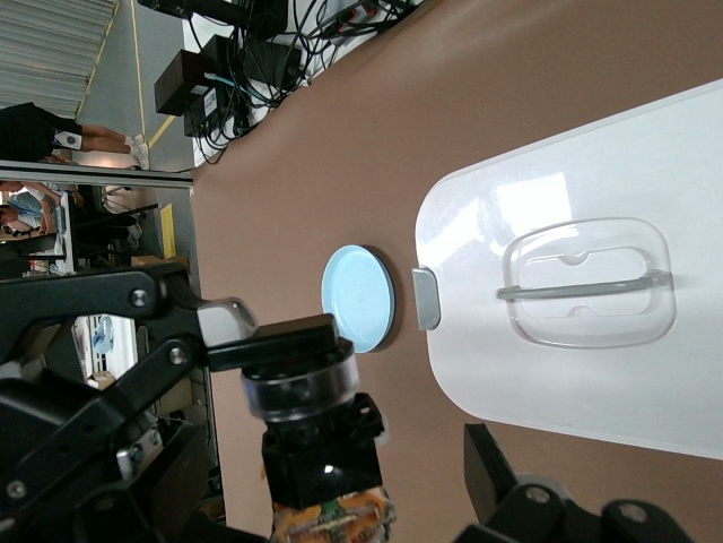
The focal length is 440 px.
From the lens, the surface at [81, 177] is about 1095 millimeters away.
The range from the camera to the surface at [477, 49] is 562 millimeters.
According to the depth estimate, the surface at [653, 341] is 302 millimeters from the camera.
